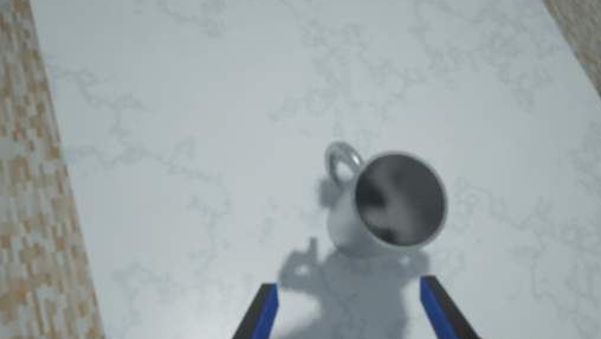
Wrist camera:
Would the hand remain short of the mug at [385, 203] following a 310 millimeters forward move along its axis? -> No.
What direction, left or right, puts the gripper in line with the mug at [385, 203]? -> right
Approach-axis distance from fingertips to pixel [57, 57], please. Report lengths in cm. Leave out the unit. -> 20.3
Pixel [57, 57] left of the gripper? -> Yes.
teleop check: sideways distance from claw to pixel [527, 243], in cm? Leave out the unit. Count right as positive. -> +22.1
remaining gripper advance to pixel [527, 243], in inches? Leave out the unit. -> 7.8
